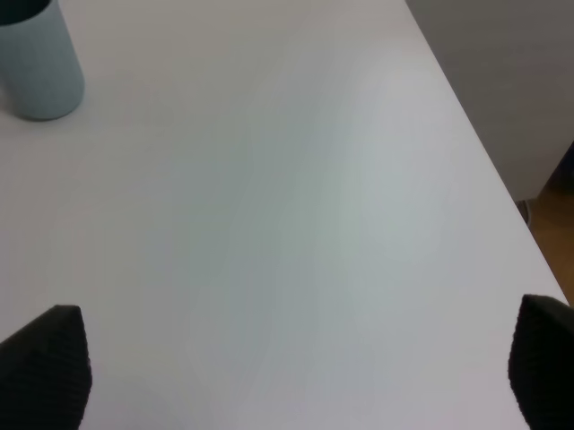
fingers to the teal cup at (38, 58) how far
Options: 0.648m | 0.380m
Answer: 0.380m
